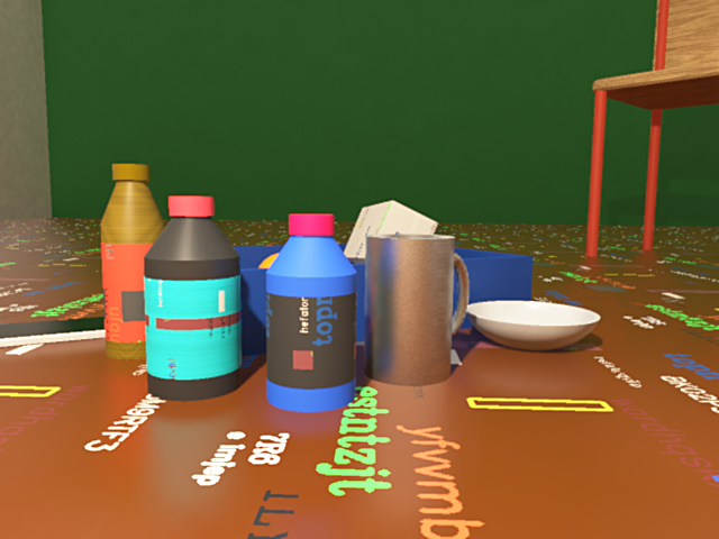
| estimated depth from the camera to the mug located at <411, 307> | 41.4cm |
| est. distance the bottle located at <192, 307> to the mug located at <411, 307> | 15.3cm |
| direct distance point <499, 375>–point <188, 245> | 25.5cm |
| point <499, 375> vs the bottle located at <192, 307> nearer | the bottle located at <192, 307> |
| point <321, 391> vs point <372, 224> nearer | point <321, 391> |
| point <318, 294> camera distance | 35.8cm |
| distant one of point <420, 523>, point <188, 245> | point <188, 245> |
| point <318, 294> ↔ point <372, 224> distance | 37.3cm |
